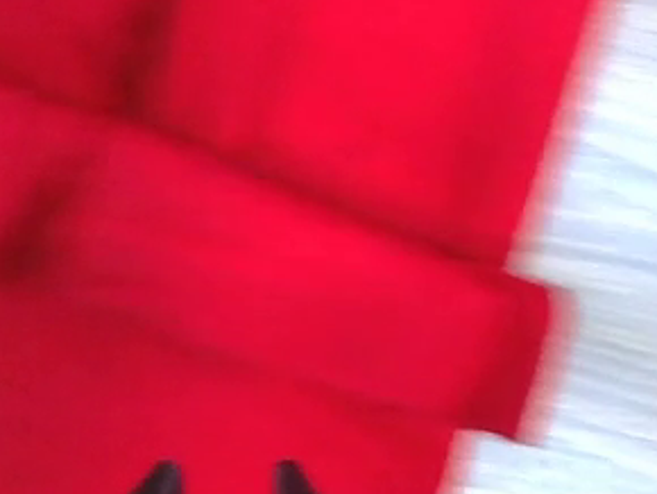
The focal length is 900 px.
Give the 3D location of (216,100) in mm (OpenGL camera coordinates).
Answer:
(-27, 35, -220)

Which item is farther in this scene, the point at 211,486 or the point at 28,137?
the point at 211,486

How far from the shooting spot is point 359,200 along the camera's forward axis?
223mm

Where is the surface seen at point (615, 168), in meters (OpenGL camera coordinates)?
(0.068, 0.018, -0.225)

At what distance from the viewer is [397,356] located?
0.22 metres

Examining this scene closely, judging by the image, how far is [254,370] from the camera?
230 mm

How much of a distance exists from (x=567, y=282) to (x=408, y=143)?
0.173 ft

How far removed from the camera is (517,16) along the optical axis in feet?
0.71

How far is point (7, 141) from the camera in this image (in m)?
0.21

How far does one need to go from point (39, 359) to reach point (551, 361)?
0.13 meters

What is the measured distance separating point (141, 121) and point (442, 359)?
93 mm

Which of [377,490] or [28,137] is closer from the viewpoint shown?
[28,137]

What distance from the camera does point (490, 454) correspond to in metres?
0.24

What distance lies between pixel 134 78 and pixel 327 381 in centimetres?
8.7

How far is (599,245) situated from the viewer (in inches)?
8.97

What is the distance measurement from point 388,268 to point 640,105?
2.77 inches

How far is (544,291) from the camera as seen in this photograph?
225 millimetres

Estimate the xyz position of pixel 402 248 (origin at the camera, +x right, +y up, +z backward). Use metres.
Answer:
(0.017, -0.001, -0.219)

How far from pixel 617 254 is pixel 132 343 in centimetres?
12.4

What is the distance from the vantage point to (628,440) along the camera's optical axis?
9.28 inches
